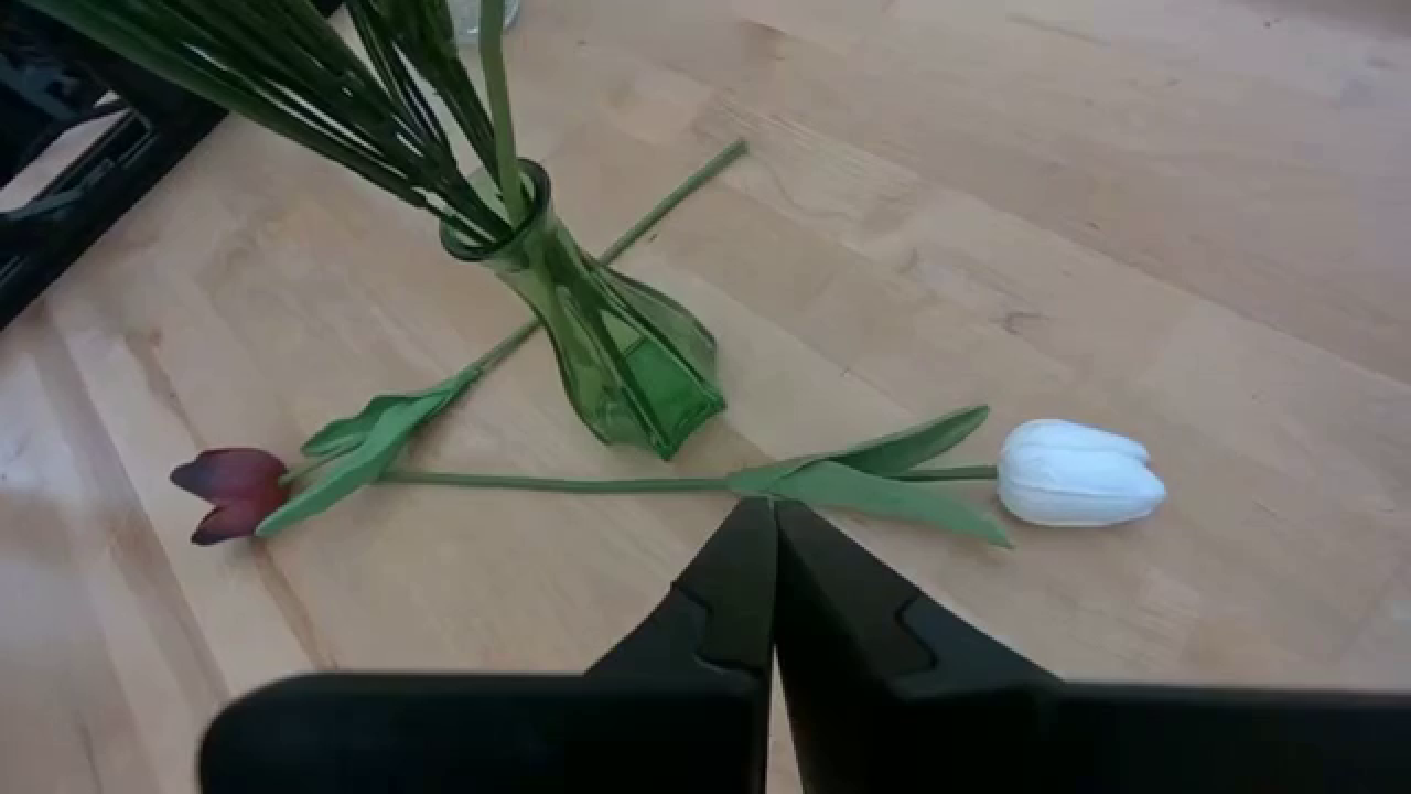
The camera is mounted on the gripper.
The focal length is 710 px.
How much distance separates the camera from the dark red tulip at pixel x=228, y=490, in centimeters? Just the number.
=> 33.3
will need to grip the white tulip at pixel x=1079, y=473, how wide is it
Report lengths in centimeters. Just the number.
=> 3.2
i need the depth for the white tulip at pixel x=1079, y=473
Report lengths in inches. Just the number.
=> 8.5
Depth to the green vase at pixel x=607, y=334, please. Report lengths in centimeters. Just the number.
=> 24.8
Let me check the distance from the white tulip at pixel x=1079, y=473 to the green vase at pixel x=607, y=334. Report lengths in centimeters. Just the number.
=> 15.9
